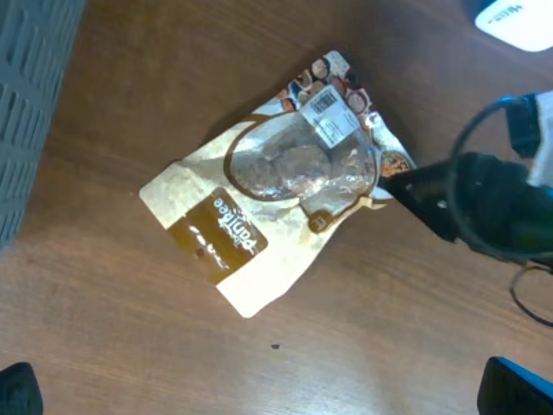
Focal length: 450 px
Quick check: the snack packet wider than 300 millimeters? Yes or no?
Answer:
No
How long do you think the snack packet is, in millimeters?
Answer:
221 millimeters
